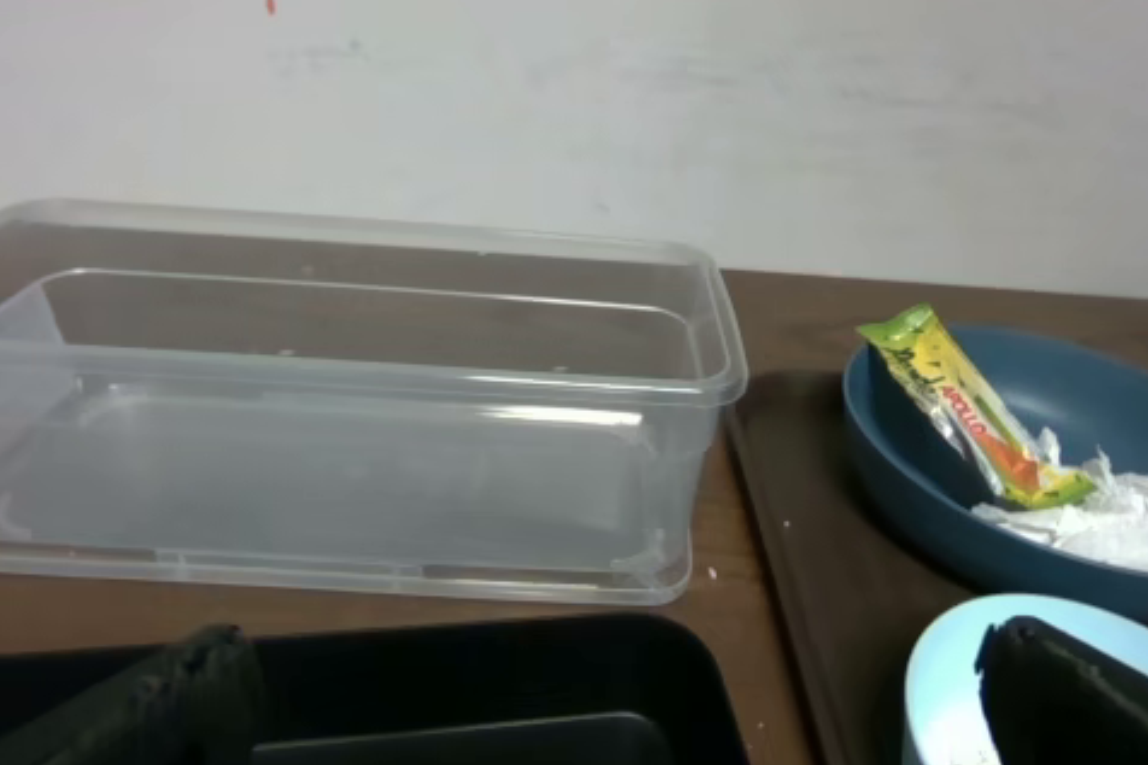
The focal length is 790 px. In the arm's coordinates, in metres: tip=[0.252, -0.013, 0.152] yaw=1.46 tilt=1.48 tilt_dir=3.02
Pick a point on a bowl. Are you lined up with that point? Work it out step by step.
Bowl: pixel (1074, 392)
Where the gripper would land if it went straight down: below the image
Error right in the image ~ 0.267 m
Error up in the image ~ 0.301 m
Image right, in the arm's axes = (cos(yaw), sin(yaw)) = (cos(1.46), sin(1.46)) = (0.111, 0.994)
Image up, in the arm's axes = (-sin(yaw), cos(yaw)) = (-0.994, 0.111)
Move = error right * image right + error up * image up = 0.267 * (0.111, 0.994) + 0.301 * (-0.994, 0.111) = (-0.270, 0.299) m
Target = tip + move = (0.252, -0.013) + (-0.270, 0.299) = (-0.018, 0.286) m
Distance to move = sqrt((-0.270)**2 + 0.299**2) = 0.403 m
Lined up (within 0.02 m)? 0.403 >= 0.02, so no
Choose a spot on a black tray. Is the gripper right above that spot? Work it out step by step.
Black tray: pixel (543, 717)
Where the gripper would land if it went straight down: below the image
Error right in the image ~ -0.007 m
Error up in the image ~ 0.105 m
Image right, in the arm's axes = (cos(yaw), sin(yaw)) = (cos(1.46), sin(1.46)) = (0.111, 0.994)
Image up, in the arm's axes = (-sin(yaw), cos(yaw)) = (-0.994, 0.111)
Move = error right * image right + error up * image up = -0.007 * (0.111, 0.994) + 0.105 * (-0.994, 0.111) = (-0.105, 0.005) m
Target = tip + move = (0.252, -0.013) + (-0.105, 0.005) = (0.147, -0.008) m
Distance to move = sqrt((-0.105)**2 + 0.005**2) = 0.105 m
Lined up (within 0.02 m)? 0.105 >= 0.02, so no
